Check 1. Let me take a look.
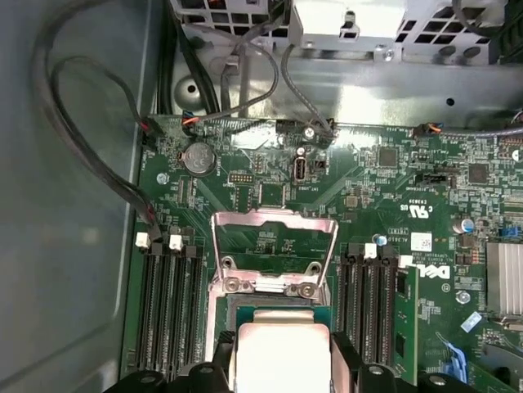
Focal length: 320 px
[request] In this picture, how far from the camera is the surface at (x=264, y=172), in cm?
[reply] 21.2 centimeters.
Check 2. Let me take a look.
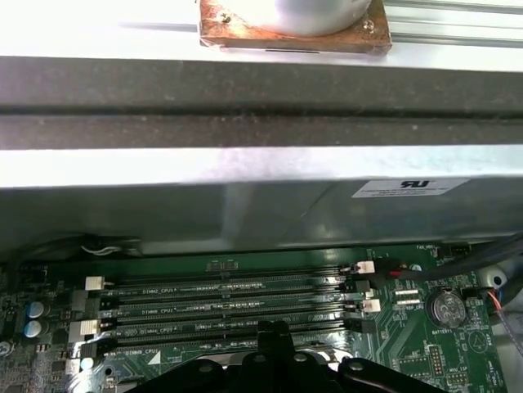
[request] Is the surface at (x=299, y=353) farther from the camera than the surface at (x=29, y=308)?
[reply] No.
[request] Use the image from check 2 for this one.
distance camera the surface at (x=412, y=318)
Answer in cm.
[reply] 19.1 centimeters.
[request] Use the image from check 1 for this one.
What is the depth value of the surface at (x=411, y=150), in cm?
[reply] 21.1 centimeters.
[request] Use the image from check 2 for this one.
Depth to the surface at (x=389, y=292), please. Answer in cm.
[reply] 19.4 centimeters.
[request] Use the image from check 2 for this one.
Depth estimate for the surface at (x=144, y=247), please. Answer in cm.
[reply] 17.7 centimeters.
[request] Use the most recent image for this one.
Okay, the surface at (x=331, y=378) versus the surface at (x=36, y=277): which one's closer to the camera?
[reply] The surface at (x=331, y=378).
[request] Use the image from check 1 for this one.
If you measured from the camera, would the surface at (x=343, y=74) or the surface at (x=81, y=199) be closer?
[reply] The surface at (x=81, y=199).
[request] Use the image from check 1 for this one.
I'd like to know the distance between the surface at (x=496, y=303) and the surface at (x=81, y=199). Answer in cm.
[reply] 24.1 centimeters.
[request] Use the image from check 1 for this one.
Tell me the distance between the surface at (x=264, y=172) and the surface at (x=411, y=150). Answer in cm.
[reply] 9.8 centimeters.
